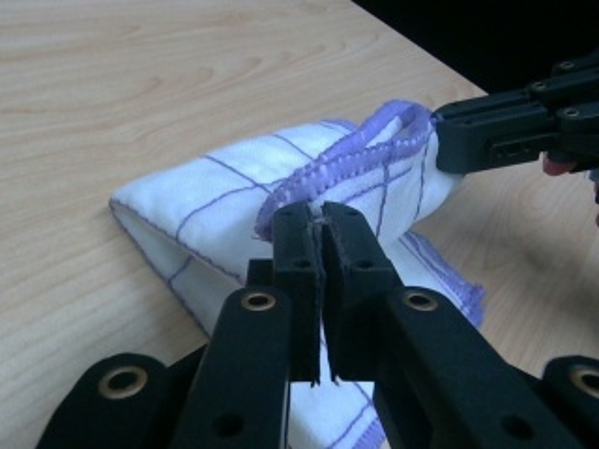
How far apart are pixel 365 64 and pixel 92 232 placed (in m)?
0.299

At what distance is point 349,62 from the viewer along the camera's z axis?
369mm

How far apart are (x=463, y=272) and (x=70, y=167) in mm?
215

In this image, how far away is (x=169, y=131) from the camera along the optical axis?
22.9 cm

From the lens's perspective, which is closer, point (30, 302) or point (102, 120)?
point (30, 302)

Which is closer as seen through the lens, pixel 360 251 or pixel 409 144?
pixel 360 251

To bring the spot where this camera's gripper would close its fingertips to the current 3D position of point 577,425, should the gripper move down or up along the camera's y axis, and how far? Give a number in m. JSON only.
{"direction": "down", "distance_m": 0.018}

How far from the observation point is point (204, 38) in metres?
0.311

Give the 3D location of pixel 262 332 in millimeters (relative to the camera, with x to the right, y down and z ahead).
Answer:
(-6, 17, 63)

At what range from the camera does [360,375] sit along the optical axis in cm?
8.1

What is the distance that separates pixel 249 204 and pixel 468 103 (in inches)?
4.09

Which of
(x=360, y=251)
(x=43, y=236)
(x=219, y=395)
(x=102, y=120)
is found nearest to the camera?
(x=219, y=395)

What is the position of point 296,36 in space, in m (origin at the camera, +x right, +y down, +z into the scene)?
(-0.003, -0.171, 0.368)

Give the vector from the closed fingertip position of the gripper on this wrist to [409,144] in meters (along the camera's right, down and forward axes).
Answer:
(0.034, -0.035, 0.028)

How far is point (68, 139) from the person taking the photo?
0.655 ft

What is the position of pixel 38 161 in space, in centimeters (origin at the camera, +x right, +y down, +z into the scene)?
(-12.3, -3.0, 18.5)

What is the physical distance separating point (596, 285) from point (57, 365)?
0.307 m

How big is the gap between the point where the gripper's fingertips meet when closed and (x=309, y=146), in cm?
11.5

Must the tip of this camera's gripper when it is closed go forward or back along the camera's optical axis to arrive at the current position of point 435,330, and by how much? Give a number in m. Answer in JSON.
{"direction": "back", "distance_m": 0.049}

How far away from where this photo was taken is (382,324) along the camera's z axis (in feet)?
0.236

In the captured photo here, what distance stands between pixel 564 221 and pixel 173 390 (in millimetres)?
333

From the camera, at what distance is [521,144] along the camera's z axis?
164 mm

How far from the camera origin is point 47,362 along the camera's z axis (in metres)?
0.133

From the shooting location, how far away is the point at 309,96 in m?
0.307

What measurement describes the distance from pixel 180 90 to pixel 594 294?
292 mm

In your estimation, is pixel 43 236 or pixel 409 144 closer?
pixel 409 144

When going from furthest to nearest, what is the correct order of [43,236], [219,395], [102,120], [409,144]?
[102,120], [43,236], [409,144], [219,395]
